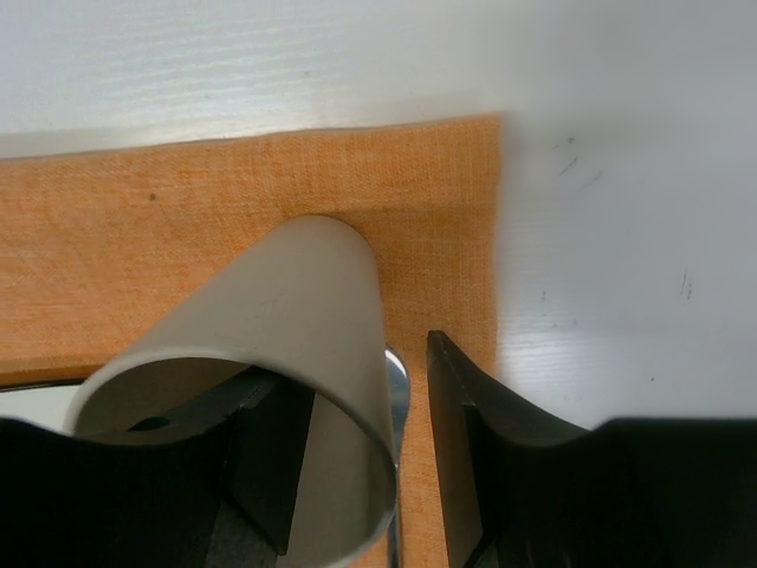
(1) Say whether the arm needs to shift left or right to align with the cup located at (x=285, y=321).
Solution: left
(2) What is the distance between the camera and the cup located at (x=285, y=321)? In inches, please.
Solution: approximately 4.8 in
